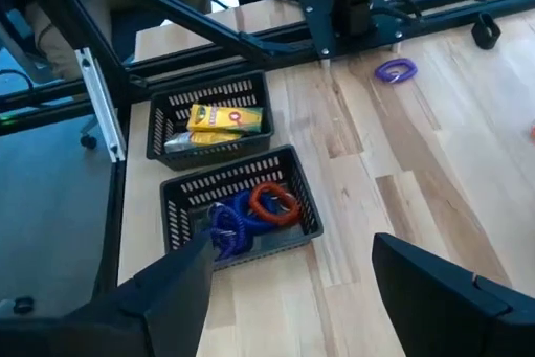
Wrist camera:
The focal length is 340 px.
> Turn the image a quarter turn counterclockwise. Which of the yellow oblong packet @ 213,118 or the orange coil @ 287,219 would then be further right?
the orange coil
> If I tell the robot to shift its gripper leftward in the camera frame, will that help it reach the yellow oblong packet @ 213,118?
yes
